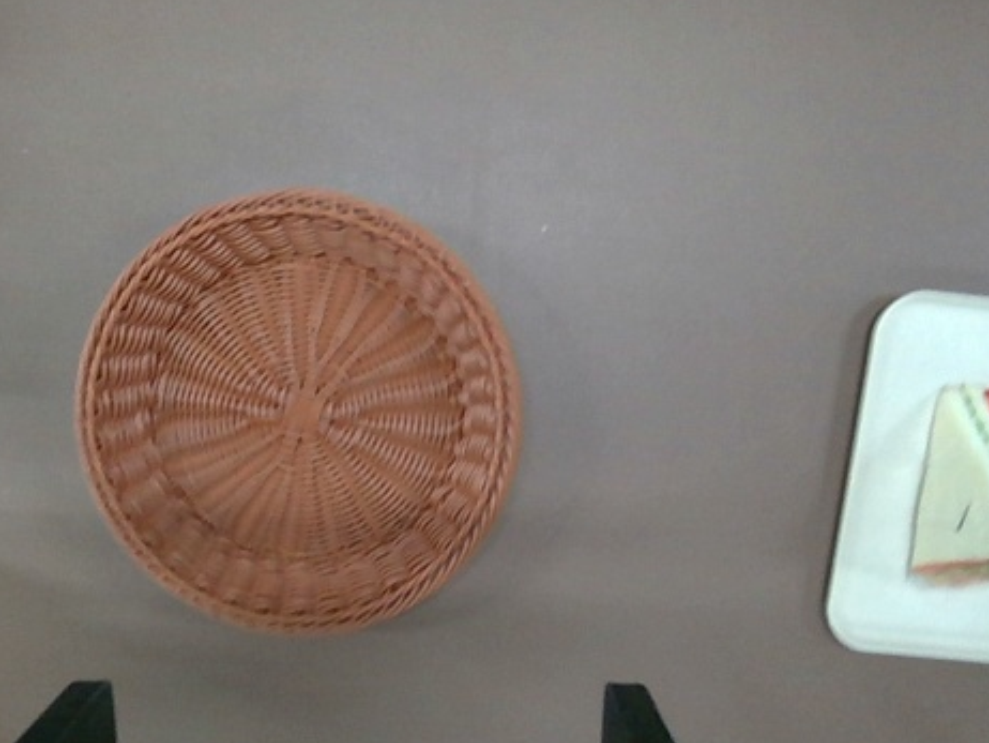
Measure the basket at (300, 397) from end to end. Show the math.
Real size: about 29.3 cm
Edge pixels: (298, 191), (298, 632)
Size in pixels = 632 - 191 = 441 px
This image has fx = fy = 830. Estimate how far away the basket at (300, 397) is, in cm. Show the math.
Distance from the camera = focal length * real size / size in pixels = 830 * 29.3 / 441 = 55.1 cm
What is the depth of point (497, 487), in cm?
55.0
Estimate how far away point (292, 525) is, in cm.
59.9
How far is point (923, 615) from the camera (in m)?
0.615
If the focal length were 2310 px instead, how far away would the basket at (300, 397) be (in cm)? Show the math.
Distance from the camera = focal length * real size / size in pixels = 2310 * 29.3 / 441 = 153.5 cm
